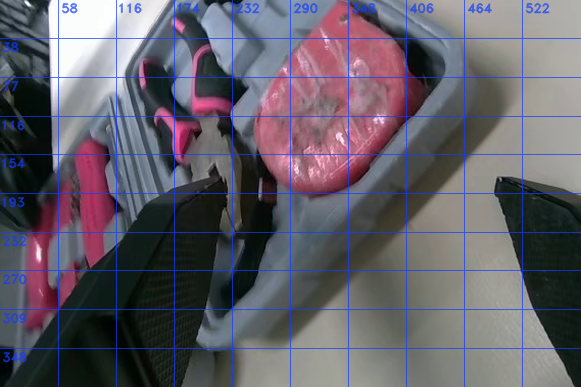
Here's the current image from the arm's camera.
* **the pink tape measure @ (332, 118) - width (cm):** 5.7
